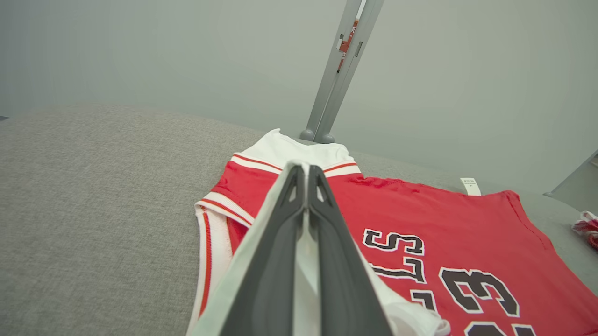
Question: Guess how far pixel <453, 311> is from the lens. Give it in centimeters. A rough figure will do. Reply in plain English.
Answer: From the lens, pixel <453, 311> is about 18 cm away.

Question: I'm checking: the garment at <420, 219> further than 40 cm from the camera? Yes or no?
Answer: No.

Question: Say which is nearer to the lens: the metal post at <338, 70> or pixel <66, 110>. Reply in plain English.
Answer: Of the metal post at <338, 70> and pixel <66, 110>, the shallower in depth is pixel <66, 110>.

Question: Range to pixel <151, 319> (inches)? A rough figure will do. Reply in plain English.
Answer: Pixel <151, 319> lies at roughly 5 in from the camera.

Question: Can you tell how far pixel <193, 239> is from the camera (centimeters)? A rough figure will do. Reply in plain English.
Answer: The distance from the camera to pixel <193, 239> is 17 cm.

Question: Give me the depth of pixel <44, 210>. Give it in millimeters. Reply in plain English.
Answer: The distance between the lens and pixel <44, 210> is 161 mm.

